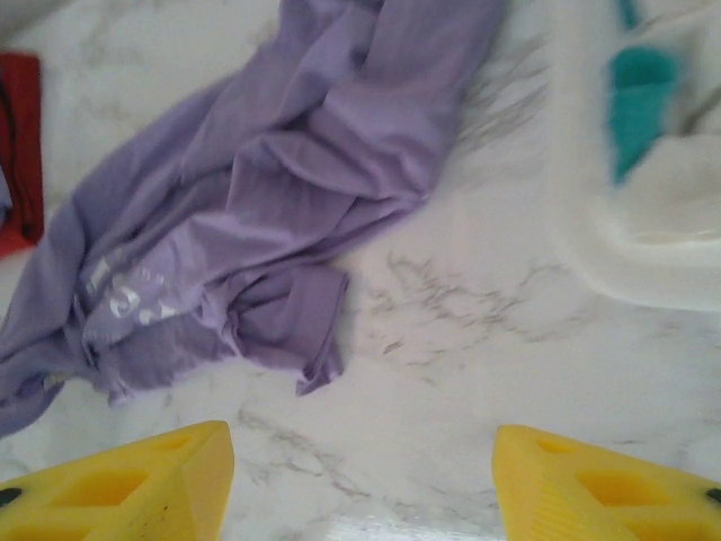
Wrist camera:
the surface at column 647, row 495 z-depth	6.7cm.
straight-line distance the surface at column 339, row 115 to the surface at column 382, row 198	6.2cm.
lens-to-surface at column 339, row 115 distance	27.7cm.
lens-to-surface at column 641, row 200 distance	19.3cm.
